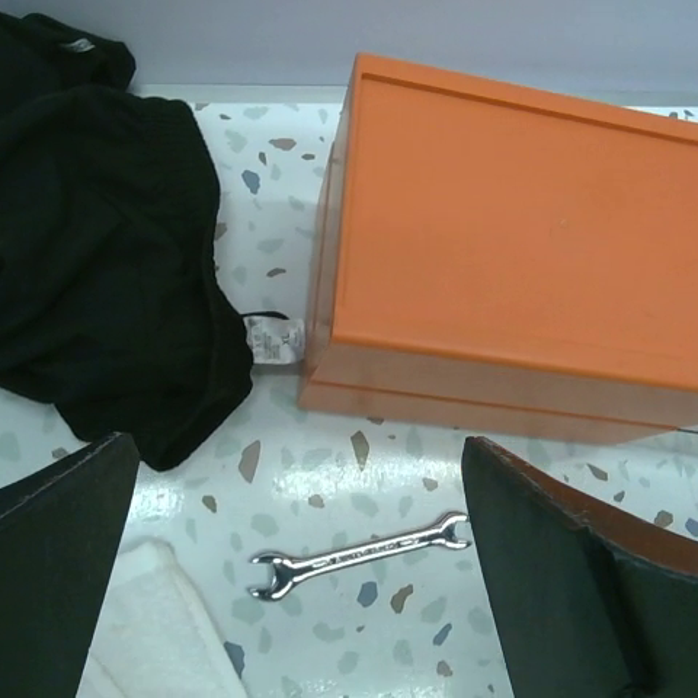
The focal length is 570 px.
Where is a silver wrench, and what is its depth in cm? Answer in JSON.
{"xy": [293, 570], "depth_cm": 35.1}
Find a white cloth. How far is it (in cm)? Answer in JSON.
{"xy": [156, 647], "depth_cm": 32.0}
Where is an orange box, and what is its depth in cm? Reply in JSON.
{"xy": [541, 261], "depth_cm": 27.9}
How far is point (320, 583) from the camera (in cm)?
35.3
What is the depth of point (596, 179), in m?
0.300
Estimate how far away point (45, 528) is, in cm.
9.9
